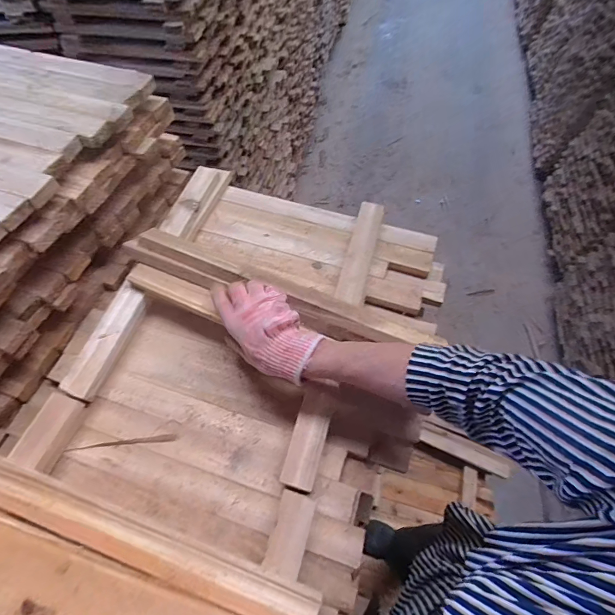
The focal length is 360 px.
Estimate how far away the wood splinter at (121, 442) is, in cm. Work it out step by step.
Edge pixels: (66, 449), (177, 437)
True size ≈ 15.2 cm
Size in pixels = √((177 − 66)² + (449 − 437)²) = 112 px
Distance from the camera = focal length × true size ÷ size in pixels = 360 × 15.2 ÷ 112 = 48.9 cm
